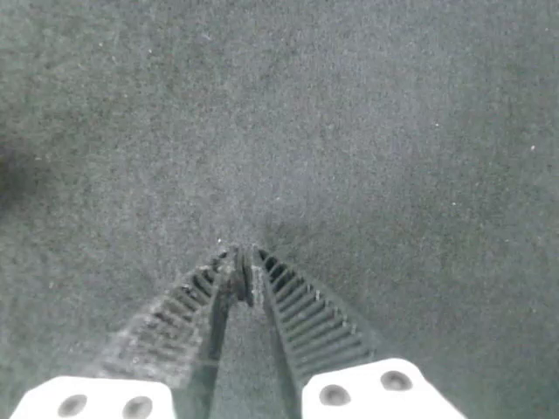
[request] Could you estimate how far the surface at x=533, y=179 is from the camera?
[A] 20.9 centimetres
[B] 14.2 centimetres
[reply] B
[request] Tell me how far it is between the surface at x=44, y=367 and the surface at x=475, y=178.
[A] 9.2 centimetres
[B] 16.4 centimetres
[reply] B
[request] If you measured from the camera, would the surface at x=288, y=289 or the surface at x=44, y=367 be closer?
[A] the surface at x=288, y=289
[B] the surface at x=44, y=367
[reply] A
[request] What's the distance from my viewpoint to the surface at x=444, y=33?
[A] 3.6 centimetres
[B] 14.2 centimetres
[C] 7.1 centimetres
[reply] B
